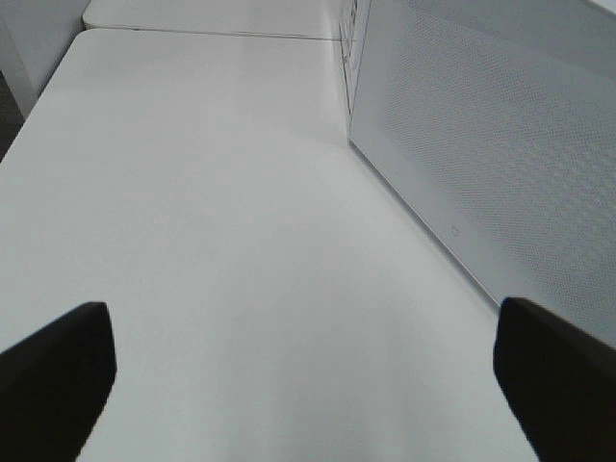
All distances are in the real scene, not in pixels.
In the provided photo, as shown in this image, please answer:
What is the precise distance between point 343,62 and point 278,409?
19.31 inches

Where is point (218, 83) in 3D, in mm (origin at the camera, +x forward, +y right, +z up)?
(631, -115, 168)

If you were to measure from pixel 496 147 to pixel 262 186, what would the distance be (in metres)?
0.242

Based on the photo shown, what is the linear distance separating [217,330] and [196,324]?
0.70 inches

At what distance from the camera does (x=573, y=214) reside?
1.037 ft

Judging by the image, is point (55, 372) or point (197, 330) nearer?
point (55, 372)

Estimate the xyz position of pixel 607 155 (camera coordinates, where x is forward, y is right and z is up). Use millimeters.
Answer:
(282, 177, 32)

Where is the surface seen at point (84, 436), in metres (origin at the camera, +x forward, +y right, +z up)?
(0.106, -0.049, -0.050)

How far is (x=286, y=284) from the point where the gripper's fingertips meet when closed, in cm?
30.7

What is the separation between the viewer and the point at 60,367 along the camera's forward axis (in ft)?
0.314

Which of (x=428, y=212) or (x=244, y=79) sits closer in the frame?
(x=428, y=212)

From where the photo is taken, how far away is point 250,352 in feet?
1.246

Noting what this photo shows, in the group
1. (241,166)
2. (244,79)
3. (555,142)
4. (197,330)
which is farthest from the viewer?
(244,79)

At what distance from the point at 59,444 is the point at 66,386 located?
0.011 m

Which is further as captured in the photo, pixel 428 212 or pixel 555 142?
pixel 428 212

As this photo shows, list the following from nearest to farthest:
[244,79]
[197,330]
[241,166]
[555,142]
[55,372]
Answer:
[55,372], [555,142], [197,330], [241,166], [244,79]

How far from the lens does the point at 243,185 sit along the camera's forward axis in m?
0.507

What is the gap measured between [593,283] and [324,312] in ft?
0.658

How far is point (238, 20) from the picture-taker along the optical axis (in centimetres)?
74.6

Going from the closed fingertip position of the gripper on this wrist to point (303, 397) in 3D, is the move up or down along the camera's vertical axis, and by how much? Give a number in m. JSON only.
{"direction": "down", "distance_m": 0.109}

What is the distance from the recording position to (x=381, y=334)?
15.66 inches

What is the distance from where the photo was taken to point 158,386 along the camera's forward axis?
358 millimetres

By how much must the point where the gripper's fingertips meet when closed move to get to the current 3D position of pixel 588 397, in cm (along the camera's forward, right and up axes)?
(-3.3, 5.2, -0.2)

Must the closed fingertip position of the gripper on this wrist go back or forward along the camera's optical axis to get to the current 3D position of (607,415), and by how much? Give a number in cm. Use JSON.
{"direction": "back", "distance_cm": 3.9}

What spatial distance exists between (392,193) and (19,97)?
485 mm

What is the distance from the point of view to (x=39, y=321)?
0.388 meters

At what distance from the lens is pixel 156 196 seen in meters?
0.490
